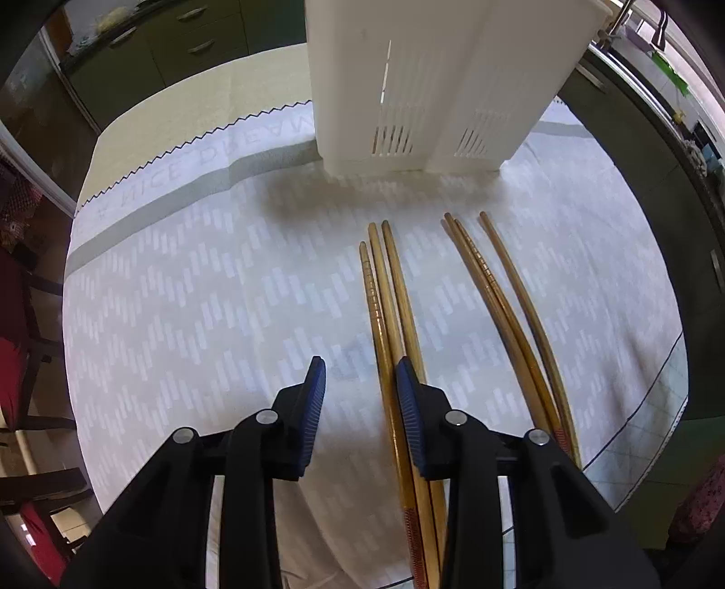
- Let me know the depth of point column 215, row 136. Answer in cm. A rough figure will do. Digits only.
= 18
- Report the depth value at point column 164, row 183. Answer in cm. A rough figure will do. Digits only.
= 16
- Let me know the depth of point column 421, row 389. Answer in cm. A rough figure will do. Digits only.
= 10
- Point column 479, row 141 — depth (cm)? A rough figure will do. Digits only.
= 14
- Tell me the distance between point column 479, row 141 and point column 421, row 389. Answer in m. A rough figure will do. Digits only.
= 0.15
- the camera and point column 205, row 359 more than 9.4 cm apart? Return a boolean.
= true
